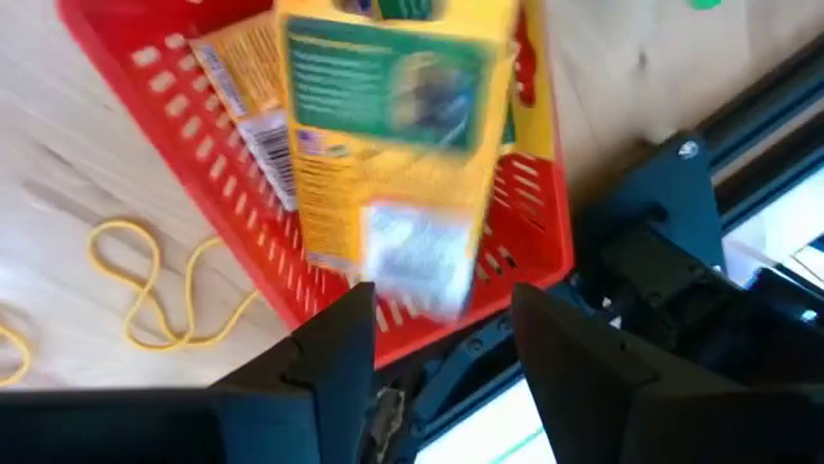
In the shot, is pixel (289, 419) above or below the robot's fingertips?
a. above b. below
b.
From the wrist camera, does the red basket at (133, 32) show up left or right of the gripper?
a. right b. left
b.
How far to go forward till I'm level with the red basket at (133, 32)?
0.9 inches
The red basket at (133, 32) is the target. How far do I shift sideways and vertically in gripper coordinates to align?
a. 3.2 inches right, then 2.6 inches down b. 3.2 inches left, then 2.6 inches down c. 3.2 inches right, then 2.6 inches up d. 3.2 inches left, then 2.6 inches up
d.
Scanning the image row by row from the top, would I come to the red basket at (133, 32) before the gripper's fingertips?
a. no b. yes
b.
